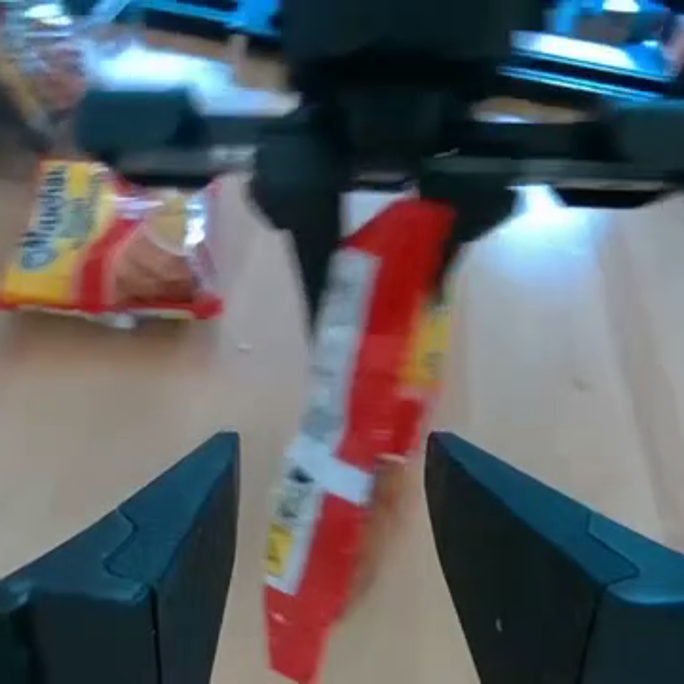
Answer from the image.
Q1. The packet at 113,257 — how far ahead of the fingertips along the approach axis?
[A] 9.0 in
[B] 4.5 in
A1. [A] 9.0 in

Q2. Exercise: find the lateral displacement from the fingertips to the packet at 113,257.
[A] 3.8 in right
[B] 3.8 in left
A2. [B] 3.8 in left

